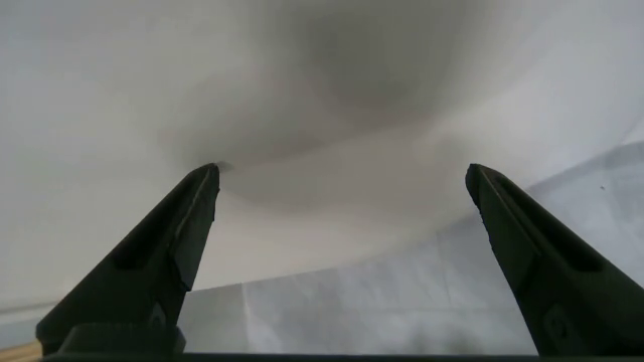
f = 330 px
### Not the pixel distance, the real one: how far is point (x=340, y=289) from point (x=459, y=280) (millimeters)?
About 278 millimeters apart.

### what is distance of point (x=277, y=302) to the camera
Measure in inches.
That's 35.4 inches.

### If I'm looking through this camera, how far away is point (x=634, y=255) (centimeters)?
Roughly 49.7 centimeters from the viewpoint.

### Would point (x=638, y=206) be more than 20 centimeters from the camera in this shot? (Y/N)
Y

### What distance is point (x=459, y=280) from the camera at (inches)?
Roughly 25.2 inches.

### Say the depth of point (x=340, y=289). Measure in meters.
Its depth is about 0.791 meters.

